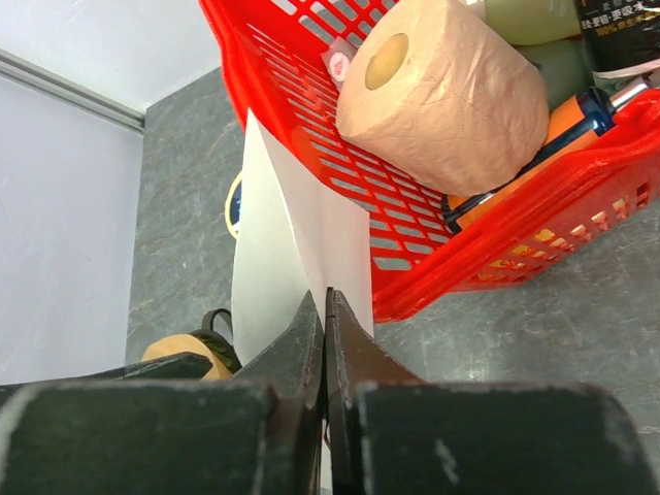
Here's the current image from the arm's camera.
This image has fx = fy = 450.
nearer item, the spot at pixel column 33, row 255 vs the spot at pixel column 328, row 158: the spot at pixel column 328, row 158
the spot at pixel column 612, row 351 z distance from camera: 35 centimeters
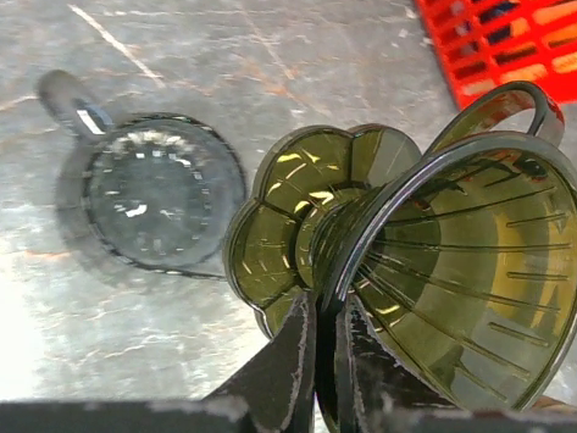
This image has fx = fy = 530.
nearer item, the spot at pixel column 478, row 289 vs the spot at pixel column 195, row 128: the spot at pixel column 478, row 289
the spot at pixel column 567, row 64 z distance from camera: 30 centimeters
